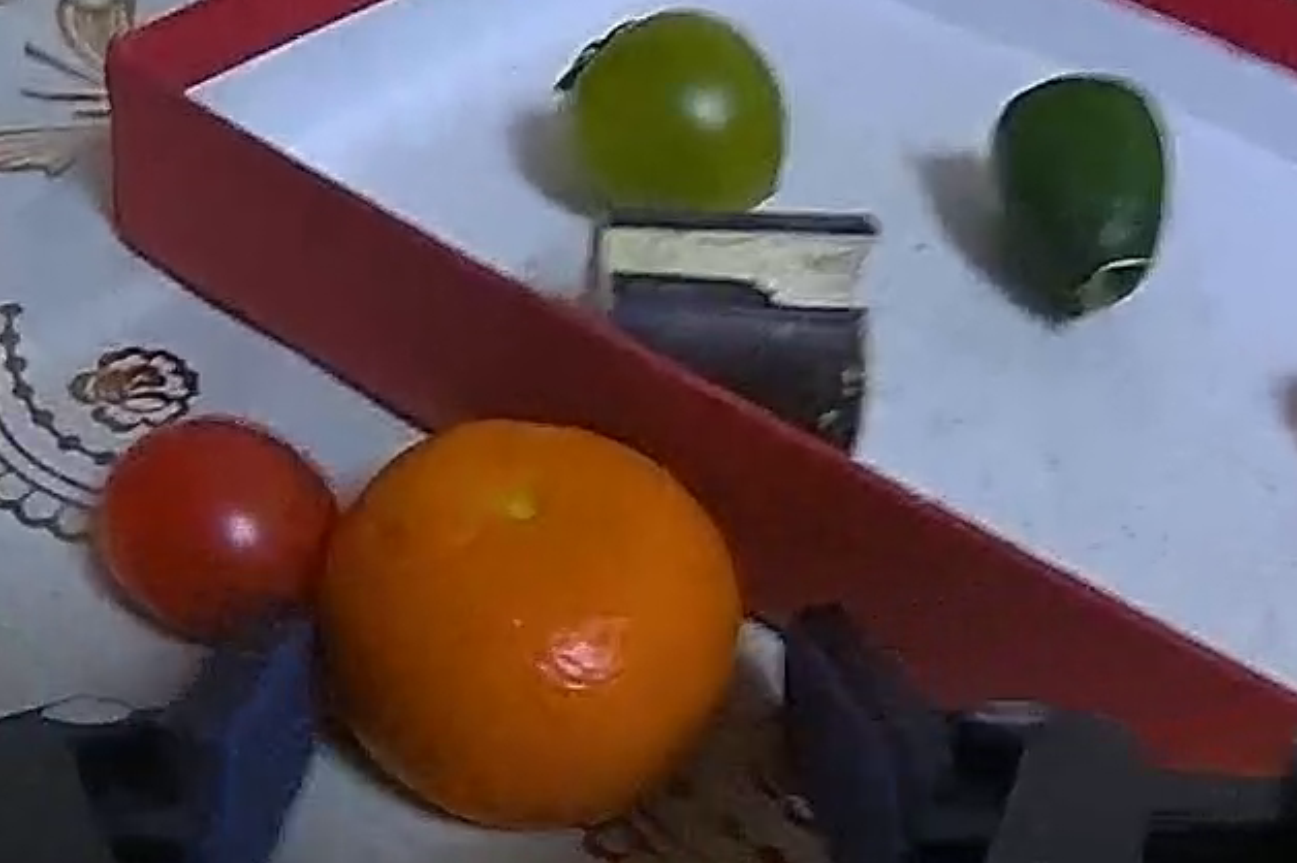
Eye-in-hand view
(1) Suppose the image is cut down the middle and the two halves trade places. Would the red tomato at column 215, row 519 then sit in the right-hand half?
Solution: yes
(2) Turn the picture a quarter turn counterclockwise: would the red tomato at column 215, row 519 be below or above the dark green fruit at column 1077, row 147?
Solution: below
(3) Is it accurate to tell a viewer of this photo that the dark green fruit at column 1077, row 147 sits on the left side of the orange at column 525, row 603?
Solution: no
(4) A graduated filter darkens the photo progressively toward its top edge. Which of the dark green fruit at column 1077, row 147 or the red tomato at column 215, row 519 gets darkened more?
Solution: the dark green fruit
